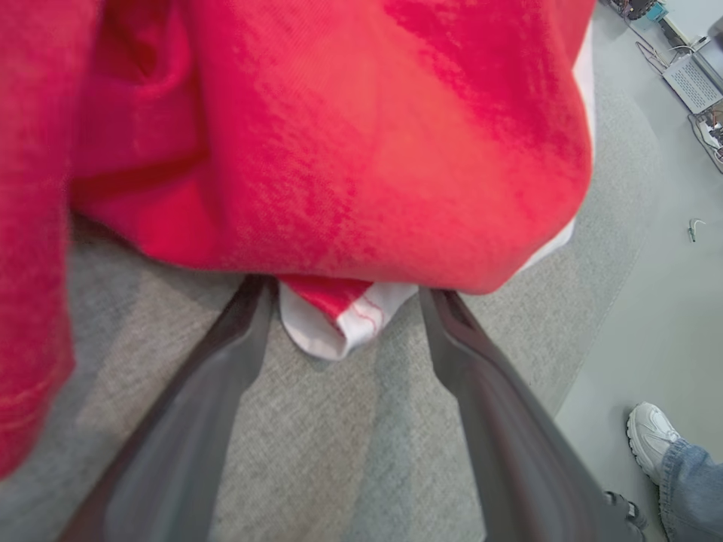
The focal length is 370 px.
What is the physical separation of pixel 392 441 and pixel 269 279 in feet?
0.196

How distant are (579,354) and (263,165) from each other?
170 millimetres

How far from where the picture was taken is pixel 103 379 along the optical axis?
0.071 meters

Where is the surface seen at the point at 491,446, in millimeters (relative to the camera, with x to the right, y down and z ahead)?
(22, 29, 64)

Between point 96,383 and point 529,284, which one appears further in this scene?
point 529,284

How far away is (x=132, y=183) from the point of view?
2.67 inches

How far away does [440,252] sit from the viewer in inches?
2.88

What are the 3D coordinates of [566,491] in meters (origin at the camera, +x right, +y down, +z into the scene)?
(0.030, 0.032, 0.055)

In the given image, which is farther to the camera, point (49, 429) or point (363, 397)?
point (363, 397)

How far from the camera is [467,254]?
7.6cm

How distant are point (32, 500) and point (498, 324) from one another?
0.140 meters

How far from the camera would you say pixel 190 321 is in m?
0.083

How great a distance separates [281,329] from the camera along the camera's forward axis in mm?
96

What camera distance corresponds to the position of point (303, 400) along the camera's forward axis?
95 mm

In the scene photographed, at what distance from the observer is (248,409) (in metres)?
0.086

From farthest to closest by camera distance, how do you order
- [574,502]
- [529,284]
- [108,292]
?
1. [529,284]
2. [108,292]
3. [574,502]

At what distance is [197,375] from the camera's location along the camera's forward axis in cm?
6.8

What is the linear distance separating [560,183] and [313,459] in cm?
8.9

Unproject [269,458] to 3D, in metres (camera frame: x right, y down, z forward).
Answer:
(-0.022, 0.044, 0.086)

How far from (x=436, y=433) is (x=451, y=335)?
5.6cm

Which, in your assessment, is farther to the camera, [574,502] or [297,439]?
[297,439]

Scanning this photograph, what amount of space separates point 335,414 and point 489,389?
46mm

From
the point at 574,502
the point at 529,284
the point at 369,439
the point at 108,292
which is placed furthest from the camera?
the point at 529,284
